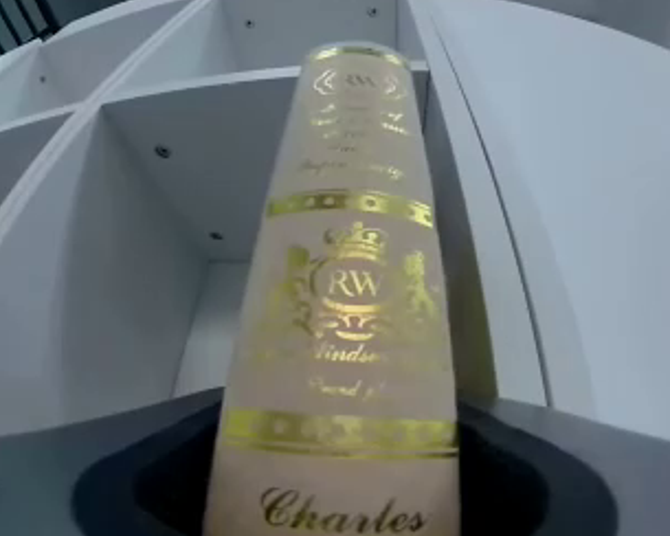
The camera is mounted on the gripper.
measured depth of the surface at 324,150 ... 3.9 inches
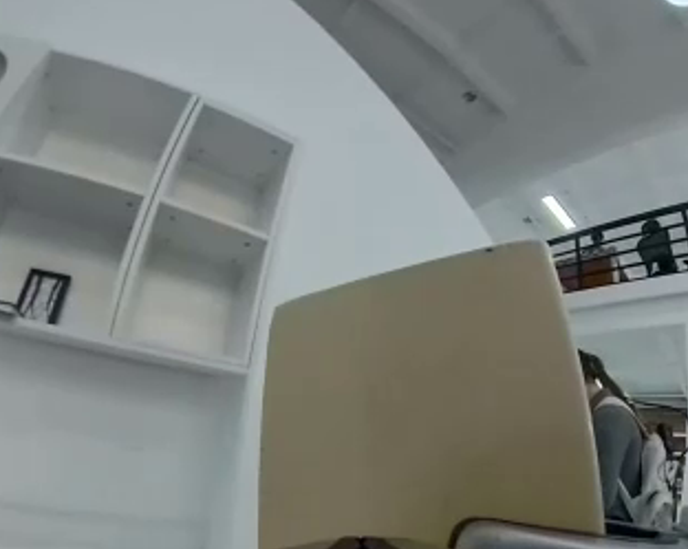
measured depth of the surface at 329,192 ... 50.1 inches
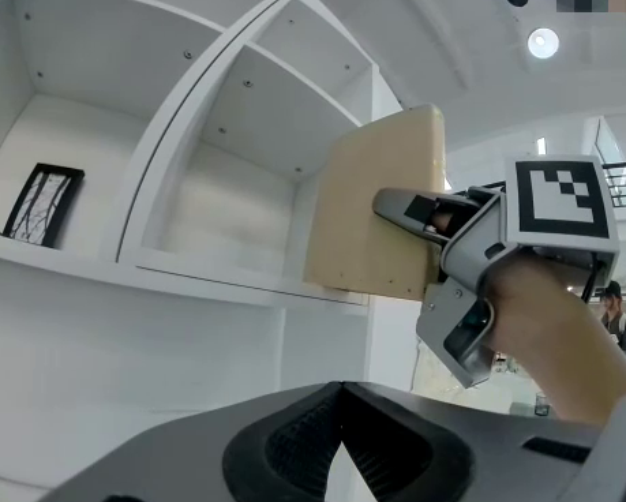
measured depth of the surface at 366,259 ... 7.9 inches
